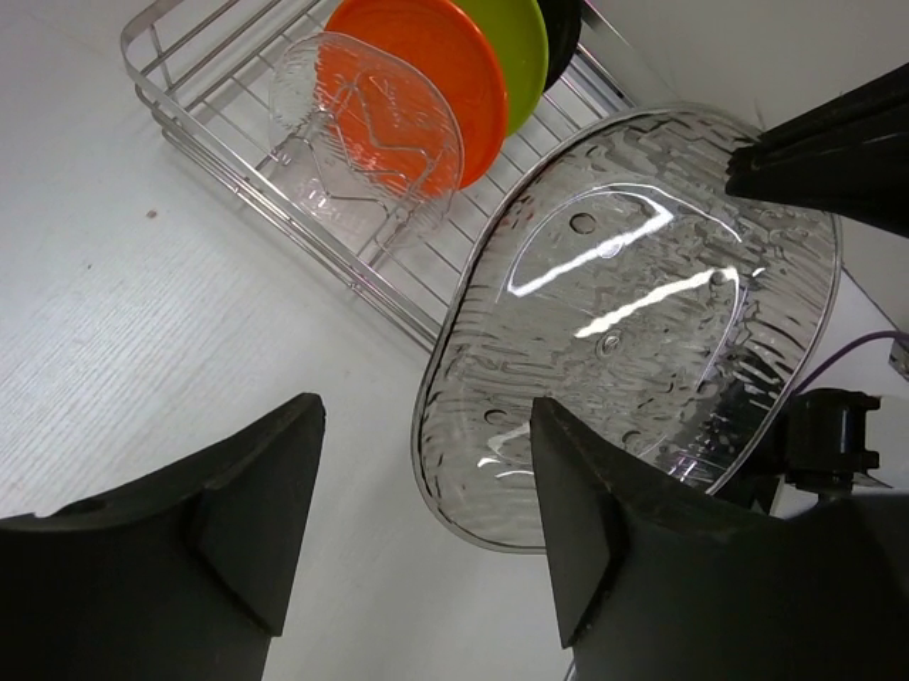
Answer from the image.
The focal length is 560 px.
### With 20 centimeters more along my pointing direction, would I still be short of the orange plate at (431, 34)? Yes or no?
Yes.

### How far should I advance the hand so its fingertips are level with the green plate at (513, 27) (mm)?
I'd say 350 millimeters.

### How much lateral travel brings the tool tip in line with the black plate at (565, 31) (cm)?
Roughly 9.8 centimeters right.

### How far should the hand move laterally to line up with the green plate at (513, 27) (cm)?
Roughly 5.3 centimeters right for the green plate at (513, 27).

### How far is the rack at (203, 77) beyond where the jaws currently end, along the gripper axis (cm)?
That'd be 34.8 centimeters.

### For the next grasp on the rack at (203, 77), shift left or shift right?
I'm going with left.

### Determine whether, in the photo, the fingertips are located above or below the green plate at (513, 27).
In the photo, the fingertips are below the green plate at (513, 27).

